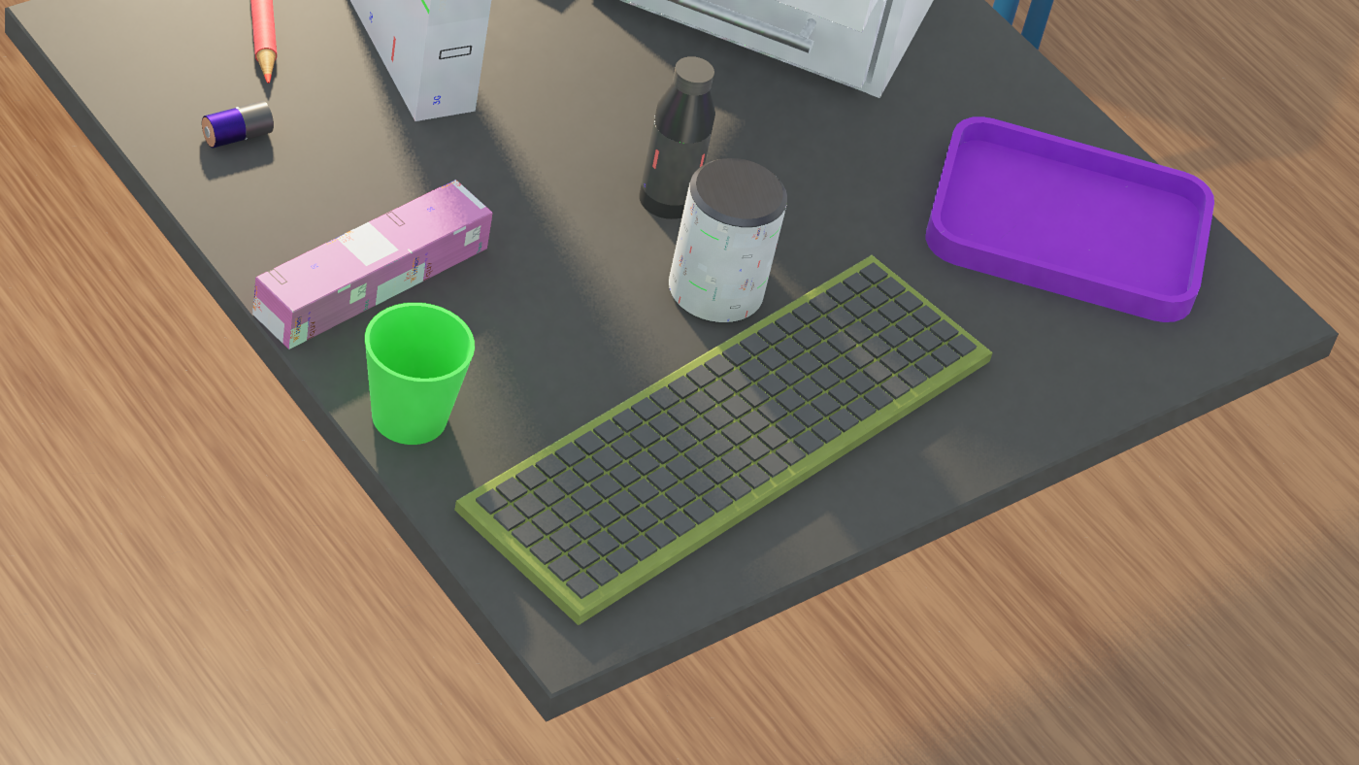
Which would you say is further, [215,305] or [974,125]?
[215,305]

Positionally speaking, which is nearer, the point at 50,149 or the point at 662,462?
the point at 662,462

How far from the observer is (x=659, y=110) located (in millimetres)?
2361

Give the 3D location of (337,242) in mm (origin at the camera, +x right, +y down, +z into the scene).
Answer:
(-254, -104, 2287)

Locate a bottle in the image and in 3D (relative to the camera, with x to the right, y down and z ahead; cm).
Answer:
(679, 139), at (0.0, -18.7, 236.1)

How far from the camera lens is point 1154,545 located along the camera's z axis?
3477 millimetres

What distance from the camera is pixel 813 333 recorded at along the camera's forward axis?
7.656ft

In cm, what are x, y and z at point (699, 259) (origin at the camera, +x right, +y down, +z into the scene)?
(1.5, -9.2, 230.6)

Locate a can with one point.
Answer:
(727, 240)

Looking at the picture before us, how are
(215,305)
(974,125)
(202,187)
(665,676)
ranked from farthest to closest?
(215,305) → (665,676) → (974,125) → (202,187)

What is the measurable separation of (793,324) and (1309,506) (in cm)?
139.3

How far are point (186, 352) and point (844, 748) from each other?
0.867 m

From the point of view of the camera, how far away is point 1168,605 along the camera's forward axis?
3.417 meters

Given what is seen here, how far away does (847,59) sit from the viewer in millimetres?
2535

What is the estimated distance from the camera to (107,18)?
8.134 feet

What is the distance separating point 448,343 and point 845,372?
307mm

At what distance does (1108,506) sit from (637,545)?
56.89 inches

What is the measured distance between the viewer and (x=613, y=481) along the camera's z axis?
7.209 feet

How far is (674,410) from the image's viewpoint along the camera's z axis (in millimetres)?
2255
